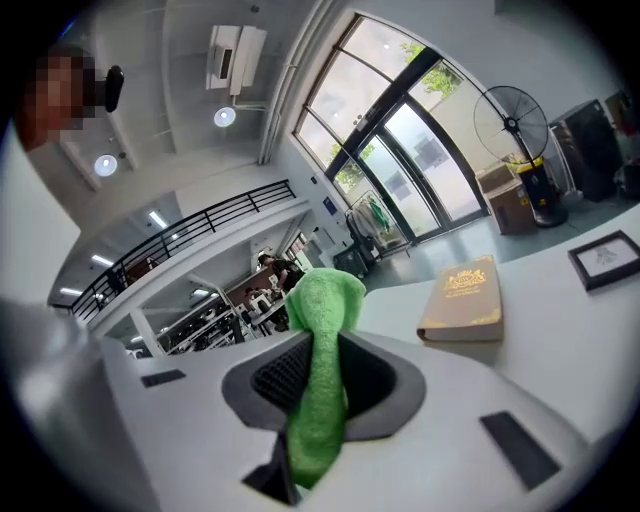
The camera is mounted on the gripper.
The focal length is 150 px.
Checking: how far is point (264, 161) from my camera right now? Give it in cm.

456.5 cm.

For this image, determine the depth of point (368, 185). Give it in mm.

3239 mm.

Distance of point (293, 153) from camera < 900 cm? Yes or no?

Yes.

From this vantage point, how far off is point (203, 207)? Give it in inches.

131.9 in.

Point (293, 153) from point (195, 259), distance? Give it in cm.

387.7 cm.

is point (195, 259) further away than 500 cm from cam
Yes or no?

No.

